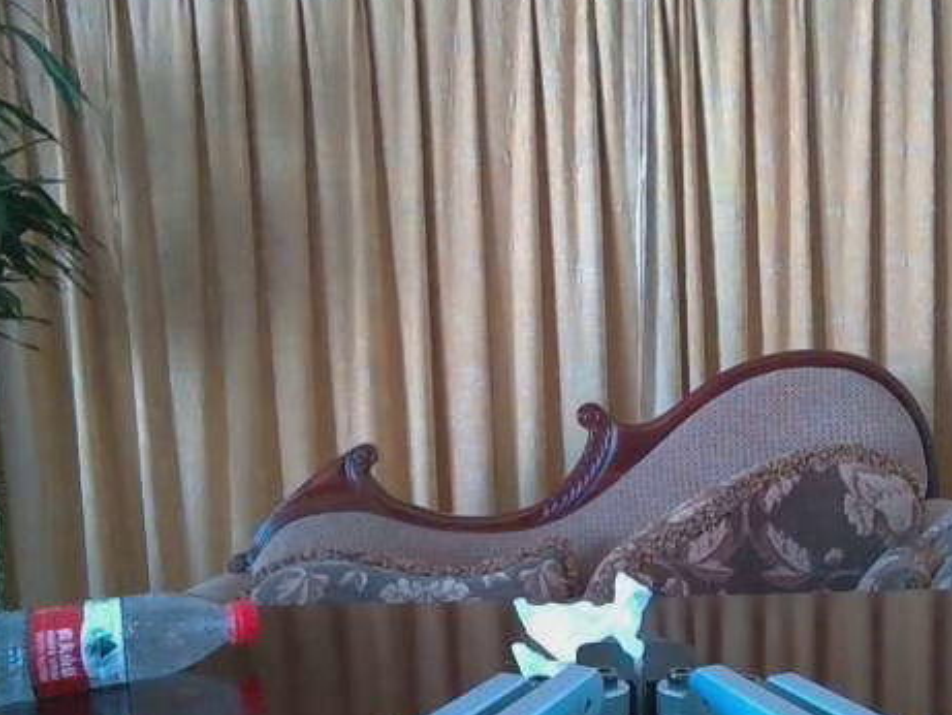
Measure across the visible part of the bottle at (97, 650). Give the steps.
Real size ≈ 5.9 cm
Endpoints: (91, 603), (102, 687)
Size in pixels = √((102 − 91)² + (687 − 603)²) = 85 px
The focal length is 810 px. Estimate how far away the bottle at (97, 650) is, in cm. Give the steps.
Distance from the camera = focal length × real size ÷ size in pixels = 810 × 5.9 ÷ 85 = 56.2 cm
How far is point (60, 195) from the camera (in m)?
2.404
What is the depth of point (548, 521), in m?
1.927
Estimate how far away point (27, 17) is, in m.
2.355
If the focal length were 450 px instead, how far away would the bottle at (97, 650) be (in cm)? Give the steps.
Distance from the camera = focal length × real size ÷ size in pixels = 450 × 5.9 ÷ 85 = 31.2 cm
